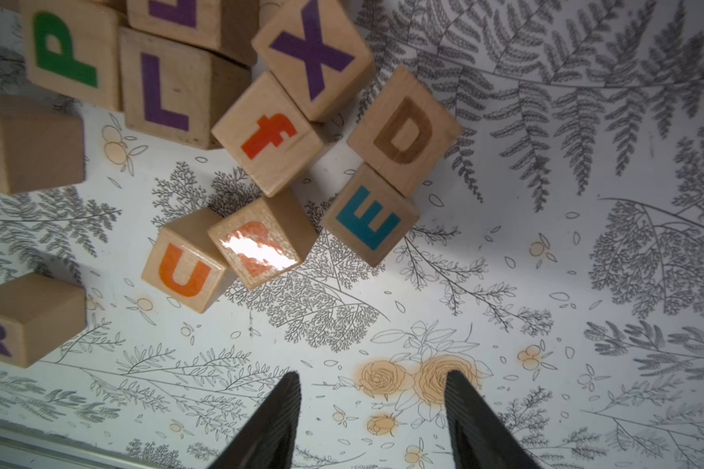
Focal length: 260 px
Which is horizontally closer to the image's left edge, the cube at column 275, row 144 or the plain-wood letter block at column 406, row 132? -> The cube.
If the image were rotated 90 degrees counterclockwise, would the cube at column 275, row 144 be above or below the plain-wood letter block at column 406, row 132? -> Below.
